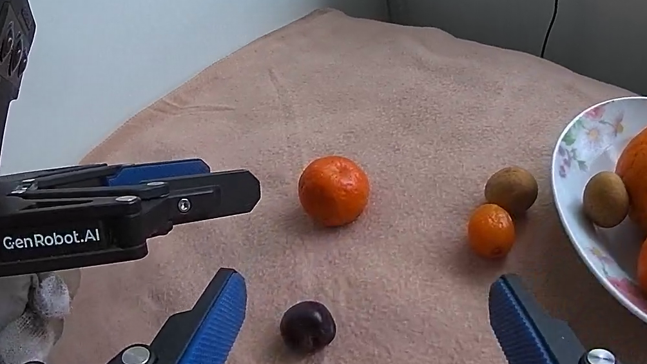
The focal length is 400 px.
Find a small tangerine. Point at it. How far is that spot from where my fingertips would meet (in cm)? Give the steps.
Where the fingertips would meet: at (367, 282), depth ≈ 12.9 cm
Small tangerine: at (490, 231), depth ≈ 18.9 cm
Forward = object depth − fingertip depth = 18.9 − 12.9 = 6.0 cm
Right of the fingertips ≈ 6.2 cm
Down from the fingertips ≈ -0.7 cm
Straight-line distance = √(forward² + right² + down²) = √(6.0² + 6.2² + (-0.7)²) = 8.7 cm
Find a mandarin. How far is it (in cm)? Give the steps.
Pixel: (333, 191)
Edges: (328, 155), (340, 226)
Size in the image = √((340 − 328)² + (226 − 155)²) = 72 px
Actual size ≈ 4.1 cm
Depth = focal length × actual size / size in the image = 400 × 4.1 / 72 = 22.8 cm
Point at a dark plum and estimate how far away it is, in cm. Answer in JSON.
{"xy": [307, 326], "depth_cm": 16.5}
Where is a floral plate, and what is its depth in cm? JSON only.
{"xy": [574, 152], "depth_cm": 20.7}
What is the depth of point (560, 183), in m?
0.187
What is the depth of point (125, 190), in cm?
12.1
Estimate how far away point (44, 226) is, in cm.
9.0
